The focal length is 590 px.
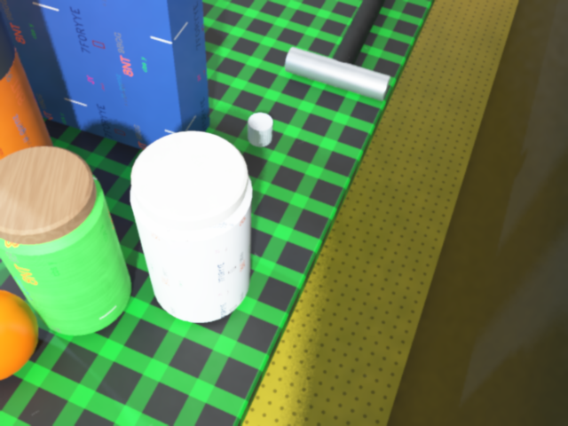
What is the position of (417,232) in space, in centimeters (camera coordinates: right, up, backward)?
(28.9, -4.3, -127.8)

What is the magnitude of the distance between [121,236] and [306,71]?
265 mm

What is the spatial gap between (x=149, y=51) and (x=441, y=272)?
0.762m

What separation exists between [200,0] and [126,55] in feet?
0.244

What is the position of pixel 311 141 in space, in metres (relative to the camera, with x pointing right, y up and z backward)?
(0.027, 0.072, -0.594)

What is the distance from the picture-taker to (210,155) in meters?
0.387

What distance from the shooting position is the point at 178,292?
1.410ft

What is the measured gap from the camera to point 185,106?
1.705 feet

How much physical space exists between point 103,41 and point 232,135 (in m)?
0.162

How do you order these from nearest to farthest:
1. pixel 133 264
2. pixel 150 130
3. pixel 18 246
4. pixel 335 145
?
pixel 18 246 → pixel 133 264 → pixel 150 130 → pixel 335 145

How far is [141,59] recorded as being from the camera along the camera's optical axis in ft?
1.563

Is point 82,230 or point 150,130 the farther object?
point 150,130

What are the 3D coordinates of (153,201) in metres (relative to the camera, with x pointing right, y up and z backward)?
(-0.080, 0.007, -0.363)

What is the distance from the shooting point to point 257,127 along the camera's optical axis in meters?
0.569

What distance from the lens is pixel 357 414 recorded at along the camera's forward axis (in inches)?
41.11

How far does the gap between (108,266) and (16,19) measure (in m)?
0.234

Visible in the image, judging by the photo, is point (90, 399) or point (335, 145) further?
point (335, 145)

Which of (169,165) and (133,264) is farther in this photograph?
(133,264)

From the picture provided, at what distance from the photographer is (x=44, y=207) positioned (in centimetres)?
35.6

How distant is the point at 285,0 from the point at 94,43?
1.035ft

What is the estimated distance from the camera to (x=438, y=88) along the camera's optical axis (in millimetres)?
1549

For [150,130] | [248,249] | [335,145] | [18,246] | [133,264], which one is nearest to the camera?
[18,246]

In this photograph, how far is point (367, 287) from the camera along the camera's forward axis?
1193 millimetres
